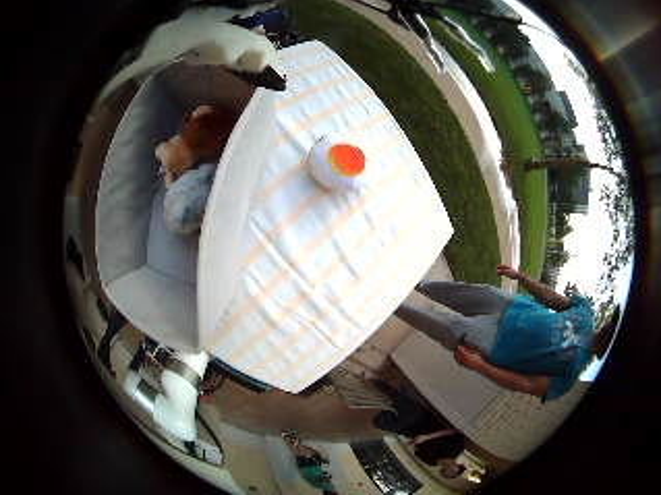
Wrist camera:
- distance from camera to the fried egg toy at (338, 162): 22.0 centimeters
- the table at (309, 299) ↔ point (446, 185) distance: 172.5 centimeters
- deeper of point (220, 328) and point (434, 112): Point (434, 112)
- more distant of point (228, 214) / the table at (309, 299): The table at (309, 299)
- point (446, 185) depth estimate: 126.5 centimeters
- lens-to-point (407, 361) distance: 133.1 centimeters
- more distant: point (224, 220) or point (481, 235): Point (481, 235)
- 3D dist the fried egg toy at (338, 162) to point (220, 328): 41.0 centimeters
